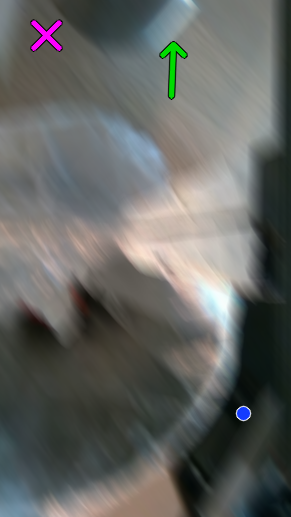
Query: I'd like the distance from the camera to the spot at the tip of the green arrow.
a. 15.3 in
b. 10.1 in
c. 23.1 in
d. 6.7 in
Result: a. 15.3 in
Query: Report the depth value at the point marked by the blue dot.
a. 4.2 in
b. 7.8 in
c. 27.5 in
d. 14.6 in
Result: d. 14.6 in
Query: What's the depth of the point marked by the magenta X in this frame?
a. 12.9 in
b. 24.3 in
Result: a. 12.9 in
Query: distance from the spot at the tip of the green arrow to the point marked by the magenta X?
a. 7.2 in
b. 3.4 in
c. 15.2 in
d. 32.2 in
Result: a. 7.2 in
